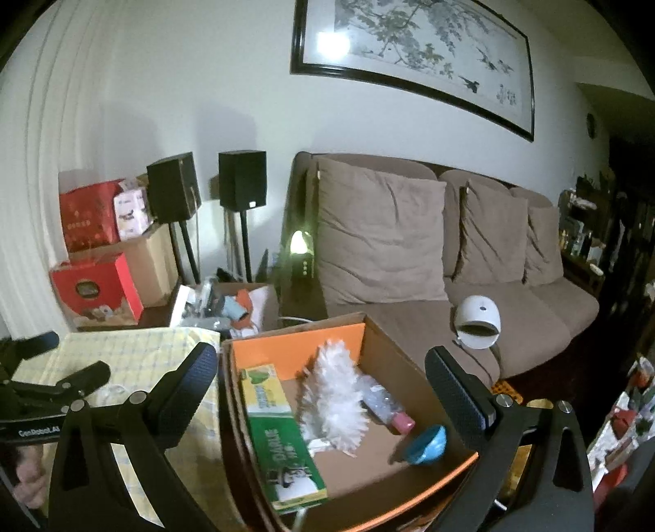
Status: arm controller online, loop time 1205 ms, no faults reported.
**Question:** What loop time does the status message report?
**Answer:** 1205 ms

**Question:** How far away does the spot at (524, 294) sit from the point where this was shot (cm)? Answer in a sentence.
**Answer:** Relative to the camera, the spot at (524, 294) sits at a depth of 97.6 cm.

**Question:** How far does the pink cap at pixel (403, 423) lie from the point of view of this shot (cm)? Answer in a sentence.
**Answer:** The pink cap at pixel (403, 423) is at a depth of 29.6 cm.

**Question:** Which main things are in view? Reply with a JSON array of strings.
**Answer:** ["sofa", "cushions", "framed picture", "two black speakers", "open cardboard box", "fluffy white duster", "bottle with a pink cap", "green and yellow package", "checked tablecloth", "red boxes", "black grippers"]

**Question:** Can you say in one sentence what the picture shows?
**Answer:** It shows a living room with a sofa, speakers on stands and a large framed picture, with an open box of assorted items in front of black robot grippers.

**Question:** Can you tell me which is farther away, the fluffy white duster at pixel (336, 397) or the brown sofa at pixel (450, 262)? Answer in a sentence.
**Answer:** Of the two, the fluffy white duster at pixel (336, 397) and the brown sofa at pixel (450, 262), the farther is the brown sofa.

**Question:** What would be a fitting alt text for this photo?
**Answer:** Black robot grippers reach toward an open cardboard box of household items in a living room with a sofa.

